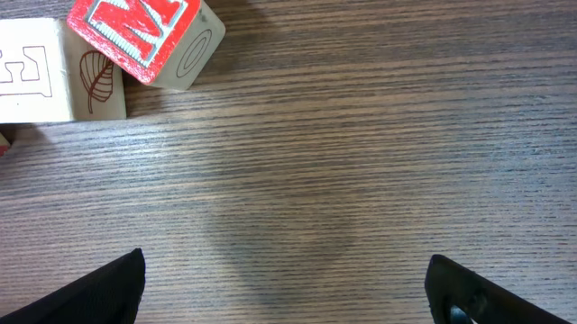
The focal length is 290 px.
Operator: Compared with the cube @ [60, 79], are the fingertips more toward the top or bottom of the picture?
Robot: Bottom.
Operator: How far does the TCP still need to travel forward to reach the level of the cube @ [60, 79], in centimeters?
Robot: 1.8 cm.
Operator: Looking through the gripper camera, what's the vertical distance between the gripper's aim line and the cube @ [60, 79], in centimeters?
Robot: Up 5.7 cm.
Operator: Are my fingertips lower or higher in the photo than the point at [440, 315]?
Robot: Higher.
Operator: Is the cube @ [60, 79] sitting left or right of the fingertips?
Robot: Left.
